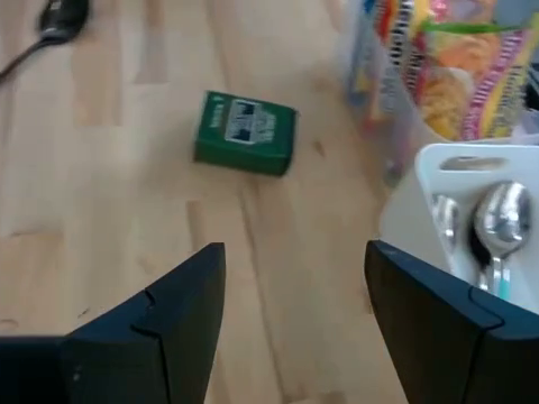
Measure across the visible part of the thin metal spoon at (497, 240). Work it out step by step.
True span ≈ 8.3 cm
Endpoints: (486, 280), (514, 182)
Apparent span = sqrt((514 - 486)^2 + (280 - 182)^2) = 102 px
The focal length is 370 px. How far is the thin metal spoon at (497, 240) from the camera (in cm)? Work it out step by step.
Depth = focal length * true span / apparent span = 370 * 8.3 / 102 = 30.1 cm
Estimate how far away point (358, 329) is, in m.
0.266
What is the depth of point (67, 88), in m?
0.321
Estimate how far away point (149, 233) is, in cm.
27.2
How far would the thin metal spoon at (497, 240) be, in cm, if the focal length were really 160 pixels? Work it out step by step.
Depth = focal length * true span / apparent span = 160 * 8.3 / 102 = 13.0 cm
